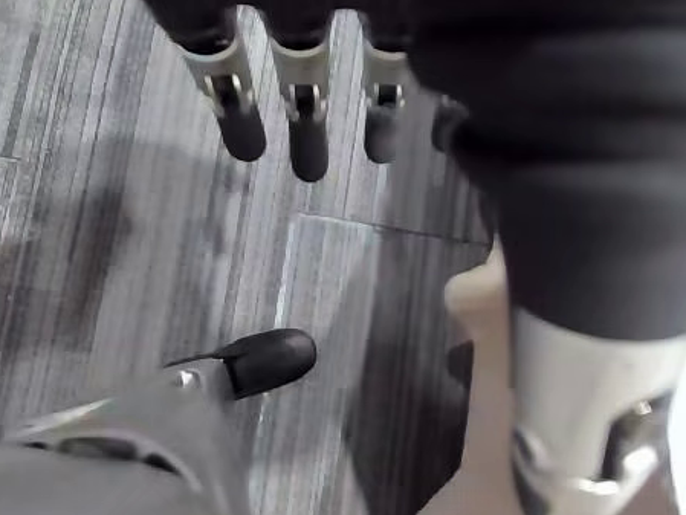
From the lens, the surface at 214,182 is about 60 cm away.
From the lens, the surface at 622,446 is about 8 cm away.
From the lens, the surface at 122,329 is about 56 cm away.
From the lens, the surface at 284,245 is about 61 cm away.
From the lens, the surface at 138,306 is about 57 cm away.
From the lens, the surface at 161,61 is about 60 cm away.
